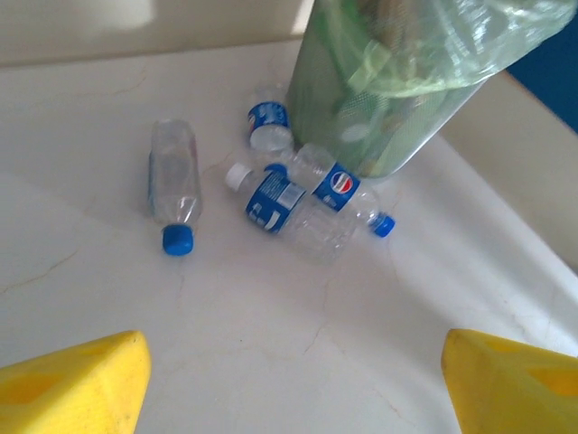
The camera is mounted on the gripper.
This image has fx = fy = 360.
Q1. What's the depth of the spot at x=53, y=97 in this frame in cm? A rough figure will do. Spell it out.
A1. Forty-five centimetres.

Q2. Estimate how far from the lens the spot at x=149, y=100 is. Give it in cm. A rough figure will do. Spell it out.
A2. Forty-nine centimetres.

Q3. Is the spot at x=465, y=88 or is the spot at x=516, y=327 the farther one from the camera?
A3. The spot at x=516, y=327.

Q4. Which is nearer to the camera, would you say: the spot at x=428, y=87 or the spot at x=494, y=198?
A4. The spot at x=428, y=87.

